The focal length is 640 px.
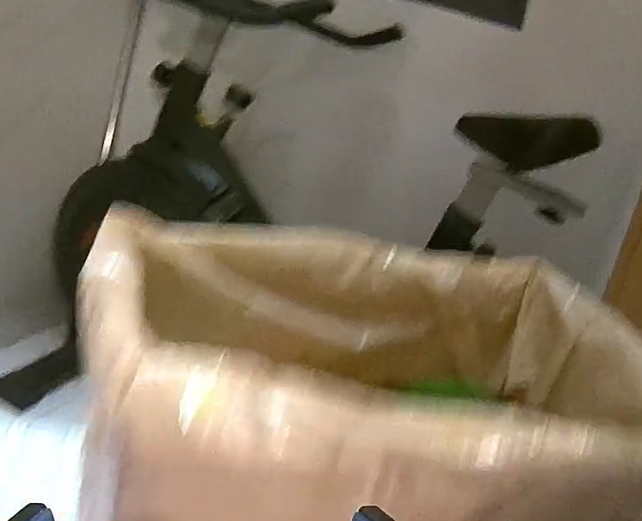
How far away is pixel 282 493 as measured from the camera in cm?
20.6

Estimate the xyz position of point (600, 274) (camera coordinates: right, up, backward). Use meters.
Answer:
(0.549, -0.010, -1.181)

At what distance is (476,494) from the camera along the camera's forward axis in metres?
0.23

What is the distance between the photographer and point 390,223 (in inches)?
53.59

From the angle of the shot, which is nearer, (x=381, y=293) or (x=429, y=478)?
(x=429, y=478)

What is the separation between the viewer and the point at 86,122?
144.1cm

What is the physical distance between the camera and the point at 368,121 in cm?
132.9

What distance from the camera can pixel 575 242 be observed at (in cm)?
120.0

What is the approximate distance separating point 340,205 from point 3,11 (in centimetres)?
82.2

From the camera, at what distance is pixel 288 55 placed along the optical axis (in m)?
1.36

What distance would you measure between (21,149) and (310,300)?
112.1 centimetres

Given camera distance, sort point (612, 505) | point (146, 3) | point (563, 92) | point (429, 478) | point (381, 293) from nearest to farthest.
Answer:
point (429, 478) → point (612, 505) → point (381, 293) → point (563, 92) → point (146, 3)

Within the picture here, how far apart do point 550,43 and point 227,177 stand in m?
0.69

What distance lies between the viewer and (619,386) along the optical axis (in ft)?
1.11

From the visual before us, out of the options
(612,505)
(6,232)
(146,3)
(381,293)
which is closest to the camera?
(612,505)

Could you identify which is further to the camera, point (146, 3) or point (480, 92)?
point (146, 3)

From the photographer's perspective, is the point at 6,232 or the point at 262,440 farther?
the point at 6,232

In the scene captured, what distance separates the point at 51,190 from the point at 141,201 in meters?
0.30

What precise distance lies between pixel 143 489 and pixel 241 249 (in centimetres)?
20.4

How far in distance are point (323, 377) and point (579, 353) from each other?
6.54 inches

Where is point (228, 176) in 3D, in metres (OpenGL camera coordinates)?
(-0.169, 0.158, -1.192)

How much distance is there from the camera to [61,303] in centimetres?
152.3

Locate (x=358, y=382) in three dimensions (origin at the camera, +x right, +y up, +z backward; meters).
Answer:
(0.025, -0.079, -0.421)
